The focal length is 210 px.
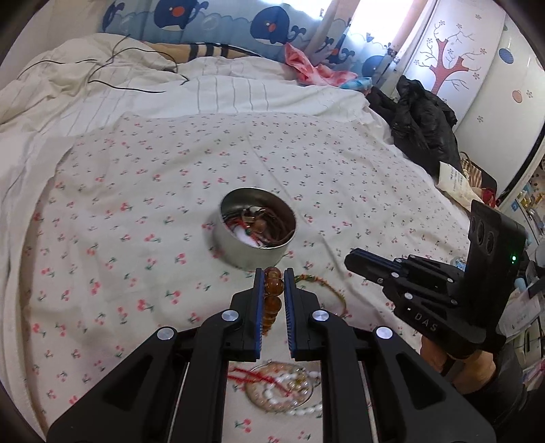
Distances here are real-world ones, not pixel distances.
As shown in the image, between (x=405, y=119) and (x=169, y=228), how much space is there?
37.42 inches

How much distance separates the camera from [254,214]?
0.28 m

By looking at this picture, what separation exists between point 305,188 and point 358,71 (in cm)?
118.2

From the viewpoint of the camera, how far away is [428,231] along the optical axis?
39.4 cm

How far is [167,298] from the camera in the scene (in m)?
0.18

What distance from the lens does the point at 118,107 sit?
357mm

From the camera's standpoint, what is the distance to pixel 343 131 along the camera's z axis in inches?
24.35

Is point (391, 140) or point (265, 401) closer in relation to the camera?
point (265, 401)

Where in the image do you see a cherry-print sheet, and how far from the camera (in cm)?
(143, 211), 23.5 cm

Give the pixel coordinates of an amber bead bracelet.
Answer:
(273, 290)

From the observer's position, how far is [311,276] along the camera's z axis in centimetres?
25.8

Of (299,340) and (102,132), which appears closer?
(299,340)

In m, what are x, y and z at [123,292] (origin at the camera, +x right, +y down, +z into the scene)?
(-0.150, 0.072, 0.167)

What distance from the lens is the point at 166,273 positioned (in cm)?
19.6

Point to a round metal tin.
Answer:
(257, 233)

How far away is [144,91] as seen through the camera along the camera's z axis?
1.396 ft

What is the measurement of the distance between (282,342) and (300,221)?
177 mm

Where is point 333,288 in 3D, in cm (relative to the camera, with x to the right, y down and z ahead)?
(8.3, 8.7, 26.0)

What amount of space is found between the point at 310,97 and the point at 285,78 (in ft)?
0.81

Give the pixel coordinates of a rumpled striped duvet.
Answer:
[102, 99]

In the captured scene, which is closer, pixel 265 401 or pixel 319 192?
pixel 265 401
